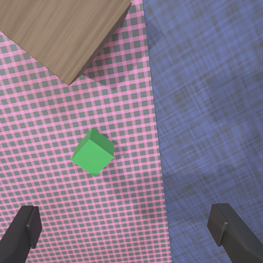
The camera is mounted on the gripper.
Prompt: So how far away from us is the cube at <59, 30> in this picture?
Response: 114 millimeters

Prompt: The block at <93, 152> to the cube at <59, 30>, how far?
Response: 103 millimeters

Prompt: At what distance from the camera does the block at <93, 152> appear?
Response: 181 millimeters

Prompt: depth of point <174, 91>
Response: 198 millimeters

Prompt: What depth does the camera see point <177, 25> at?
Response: 176 millimeters

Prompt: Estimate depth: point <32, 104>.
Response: 187 millimeters

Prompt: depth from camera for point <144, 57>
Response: 181 millimeters

